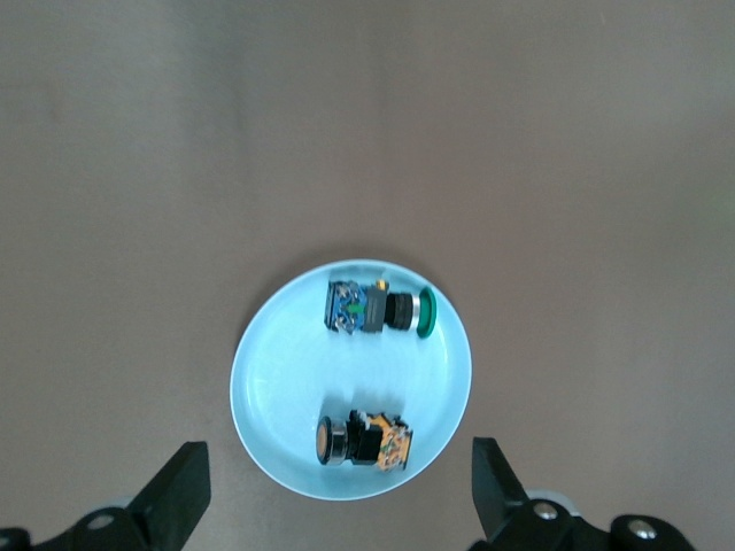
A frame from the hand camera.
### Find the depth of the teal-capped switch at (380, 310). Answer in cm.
31.7 centimetres

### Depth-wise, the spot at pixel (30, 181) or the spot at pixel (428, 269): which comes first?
the spot at pixel (30, 181)

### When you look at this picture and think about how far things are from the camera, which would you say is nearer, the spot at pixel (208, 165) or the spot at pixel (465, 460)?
the spot at pixel (208, 165)

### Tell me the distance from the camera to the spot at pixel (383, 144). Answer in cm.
33.5 centimetres

